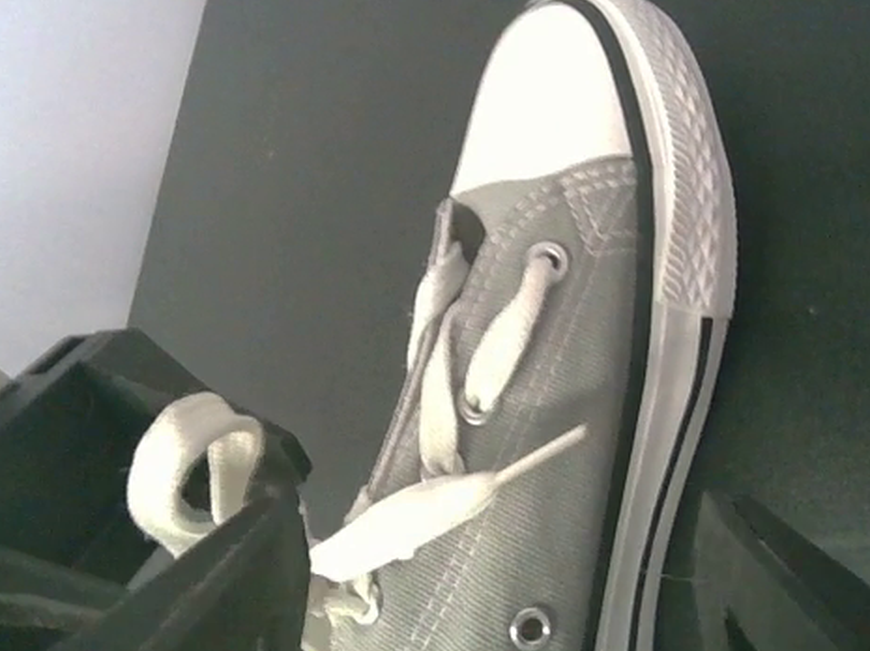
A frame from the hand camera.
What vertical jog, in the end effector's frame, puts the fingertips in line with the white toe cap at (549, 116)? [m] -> up 0.033 m
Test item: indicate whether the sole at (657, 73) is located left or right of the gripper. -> right
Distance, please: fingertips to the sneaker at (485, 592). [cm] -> 5.7 cm
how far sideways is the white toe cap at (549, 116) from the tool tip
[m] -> right 0.011 m
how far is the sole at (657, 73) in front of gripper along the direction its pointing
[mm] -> 87 mm
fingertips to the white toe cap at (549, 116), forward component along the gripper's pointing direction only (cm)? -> 9.0 cm
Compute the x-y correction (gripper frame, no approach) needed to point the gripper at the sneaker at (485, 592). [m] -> left 0.002 m / down 0.047 m
